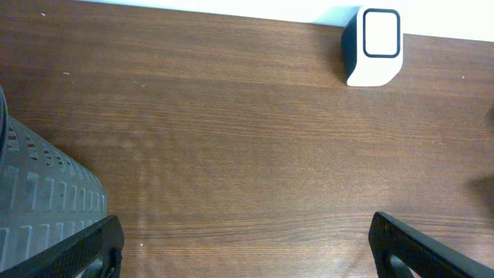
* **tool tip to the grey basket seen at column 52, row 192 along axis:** 3.6 in.
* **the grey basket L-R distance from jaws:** 6.2 in to the left.
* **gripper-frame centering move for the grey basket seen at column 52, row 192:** 6.2 in to the left / 2.2 in down.
